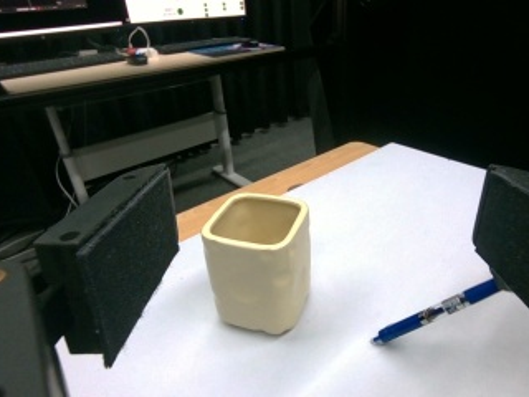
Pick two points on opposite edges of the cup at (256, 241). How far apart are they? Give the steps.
Actual size ≈ 12.7 cm
Opposite edges: (256, 194), (256, 330)
Size in the image = 330 - 194 = 136 px
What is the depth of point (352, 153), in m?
0.757
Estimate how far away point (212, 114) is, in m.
1.918
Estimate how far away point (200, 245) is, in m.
0.467
